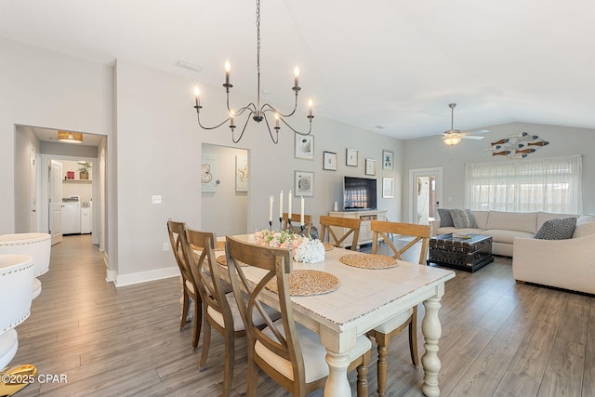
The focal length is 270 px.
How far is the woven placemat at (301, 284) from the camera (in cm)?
135.4
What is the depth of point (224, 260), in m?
1.80
